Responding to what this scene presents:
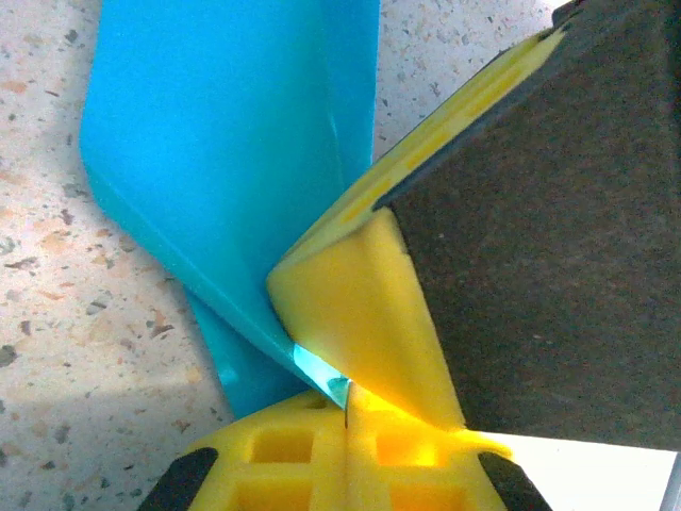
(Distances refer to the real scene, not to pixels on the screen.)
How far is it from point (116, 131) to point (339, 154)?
0.05 meters

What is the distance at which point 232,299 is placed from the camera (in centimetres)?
8.0

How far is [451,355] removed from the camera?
0.182 feet

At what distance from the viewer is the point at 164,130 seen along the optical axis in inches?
3.11

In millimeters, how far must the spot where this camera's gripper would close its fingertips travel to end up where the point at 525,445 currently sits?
69

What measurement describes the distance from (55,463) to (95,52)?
7.3 cm

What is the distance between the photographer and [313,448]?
66 mm

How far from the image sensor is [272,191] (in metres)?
0.09

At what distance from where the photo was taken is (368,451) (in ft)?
0.21

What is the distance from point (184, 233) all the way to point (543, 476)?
128 millimetres

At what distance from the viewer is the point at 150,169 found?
0.252 ft

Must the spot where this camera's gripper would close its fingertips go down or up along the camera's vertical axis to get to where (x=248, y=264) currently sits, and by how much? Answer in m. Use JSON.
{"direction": "up", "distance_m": 0.032}

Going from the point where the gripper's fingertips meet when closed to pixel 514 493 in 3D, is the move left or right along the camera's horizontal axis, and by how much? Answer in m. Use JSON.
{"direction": "right", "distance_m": 0.022}

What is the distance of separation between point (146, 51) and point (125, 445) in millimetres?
74

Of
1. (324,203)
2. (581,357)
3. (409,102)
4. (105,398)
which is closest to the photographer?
(581,357)

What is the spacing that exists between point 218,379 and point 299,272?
0.03 meters

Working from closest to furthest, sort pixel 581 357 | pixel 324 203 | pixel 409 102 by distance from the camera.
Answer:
pixel 581 357
pixel 324 203
pixel 409 102

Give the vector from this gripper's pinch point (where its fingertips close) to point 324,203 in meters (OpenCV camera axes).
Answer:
(-0.005, -0.046, 0.003)

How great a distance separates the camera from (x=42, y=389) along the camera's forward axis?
7.0 centimetres

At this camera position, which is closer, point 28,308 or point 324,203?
point 28,308

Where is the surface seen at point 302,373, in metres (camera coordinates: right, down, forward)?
(-0.007, 0.023, 0.082)

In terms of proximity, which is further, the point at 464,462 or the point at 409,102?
the point at 409,102

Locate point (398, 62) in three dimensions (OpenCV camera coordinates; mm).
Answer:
(17, -56, 120)

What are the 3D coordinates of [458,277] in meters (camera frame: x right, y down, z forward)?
(0.015, 0.003, 0.051)

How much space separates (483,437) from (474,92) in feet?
0.18

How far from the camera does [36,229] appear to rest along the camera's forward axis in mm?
72
